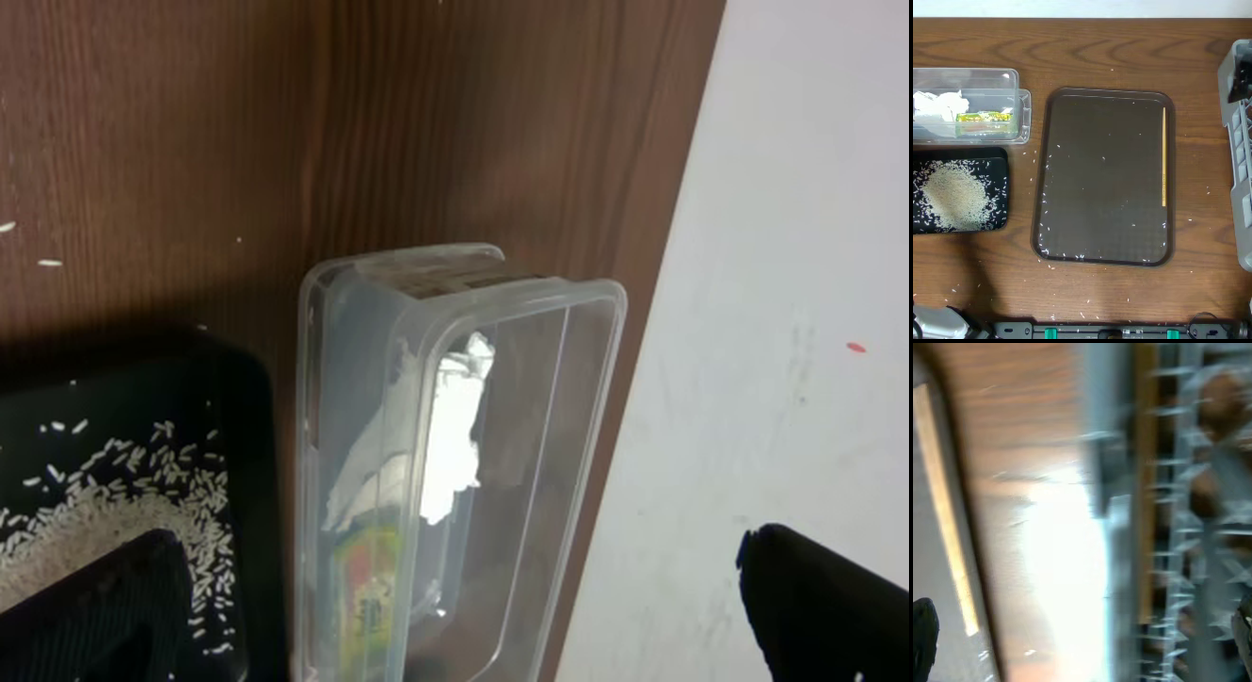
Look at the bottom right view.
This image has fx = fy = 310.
### Estimate the left/right move needed to align the gripper with the blurred stick seen at (x=1146, y=504). Answer in a sentence.
To be in line with the blurred stick seen at (x=1146, y=504), the fingertips should slide 4.2cm right.

### how far till the fingertips are even with the blurred stick seen at (x=1146, y=504)
Answer in a sentence.
In the pointing direction, the distance still to close between the jaws and the blurred stick seen at (x=1146, y=504) is 11.3cm.

